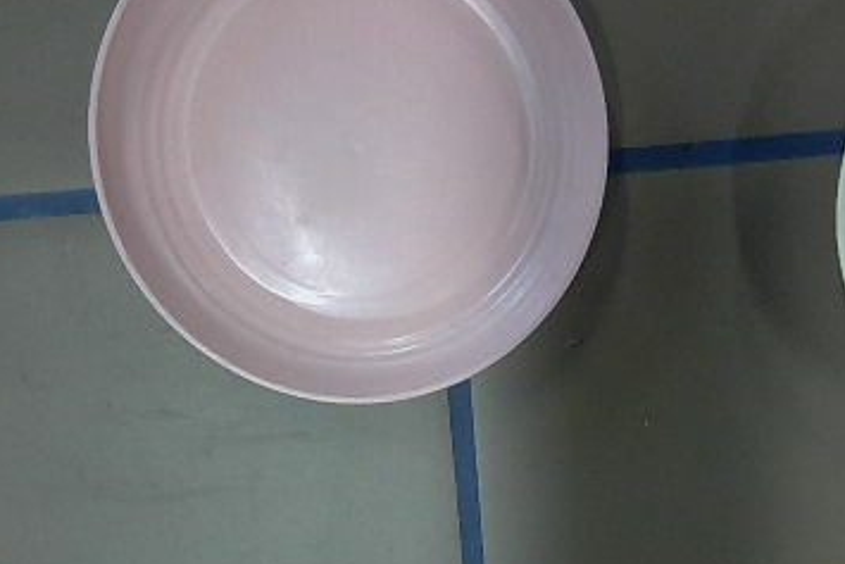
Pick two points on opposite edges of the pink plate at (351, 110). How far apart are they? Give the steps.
Physical size: about 20.4 cm
Edge pixels: (91, 138), (605, 138)
Apparent size = 605 - 91 = 514 px
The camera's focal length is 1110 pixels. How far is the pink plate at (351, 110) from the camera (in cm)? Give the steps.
Depth = focal length * physical size / apparent size = 1110 * 20.4 / 514 = 44.1 cm
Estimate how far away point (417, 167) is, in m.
0.459
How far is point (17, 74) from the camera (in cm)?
45.1
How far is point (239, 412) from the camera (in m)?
0.494
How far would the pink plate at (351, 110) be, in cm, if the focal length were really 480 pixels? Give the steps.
Depth = focal length * physical size / apparent size = 480 * 20.4 / 514 = 19.1 cm
